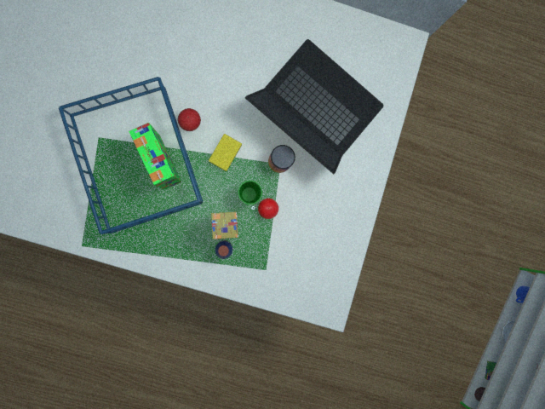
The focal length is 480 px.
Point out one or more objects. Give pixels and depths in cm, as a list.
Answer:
- bottle (223, 249): 138.7 cm
- sponge (225, 152): 149.8 cm
- laptop (317, 105): 154.3 cm
- box (155, 156): 130.7 cm

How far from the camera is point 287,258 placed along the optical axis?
1530mm

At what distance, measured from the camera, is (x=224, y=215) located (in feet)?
4.298

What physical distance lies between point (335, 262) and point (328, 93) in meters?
0.544

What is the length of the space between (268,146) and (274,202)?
19.0 cm

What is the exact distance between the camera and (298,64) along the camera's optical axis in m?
1.543

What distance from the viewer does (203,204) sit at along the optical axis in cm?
151.4

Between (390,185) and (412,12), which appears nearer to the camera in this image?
(412,12)

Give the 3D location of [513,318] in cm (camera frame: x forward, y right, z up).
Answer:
(247.6, 124.2, -58.7)

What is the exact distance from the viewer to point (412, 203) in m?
2.471

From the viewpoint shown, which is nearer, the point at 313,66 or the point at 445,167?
the point at 313,66

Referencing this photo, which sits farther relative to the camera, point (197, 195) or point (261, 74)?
point (261, 74)

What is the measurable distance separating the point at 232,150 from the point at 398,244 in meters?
1.285

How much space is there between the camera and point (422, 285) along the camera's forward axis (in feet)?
8.071

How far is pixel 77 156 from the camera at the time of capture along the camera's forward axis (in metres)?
1.386

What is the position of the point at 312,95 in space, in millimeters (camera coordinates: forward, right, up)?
(1542, 127, 349)

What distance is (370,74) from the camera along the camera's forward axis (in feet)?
5.163

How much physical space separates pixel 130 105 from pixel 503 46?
80.10 inches
